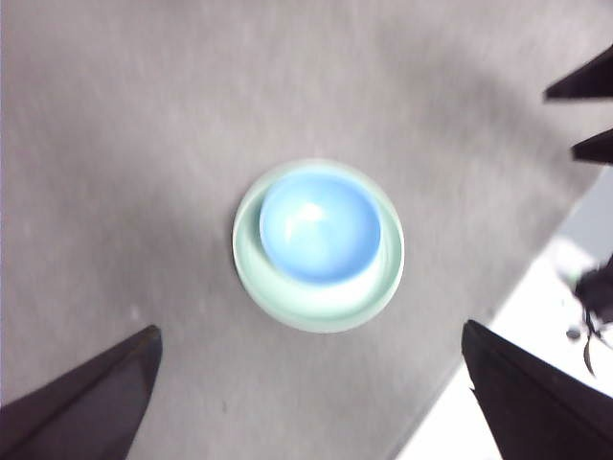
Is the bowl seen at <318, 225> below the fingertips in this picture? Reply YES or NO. NO.
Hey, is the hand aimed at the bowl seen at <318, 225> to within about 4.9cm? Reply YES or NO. NO
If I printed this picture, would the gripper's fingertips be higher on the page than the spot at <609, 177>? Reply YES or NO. NO.
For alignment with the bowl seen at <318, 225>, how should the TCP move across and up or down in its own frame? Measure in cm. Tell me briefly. Go 0.5cm right and 11.1cm down.
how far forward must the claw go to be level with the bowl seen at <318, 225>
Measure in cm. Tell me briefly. Approximately 39.9cm.
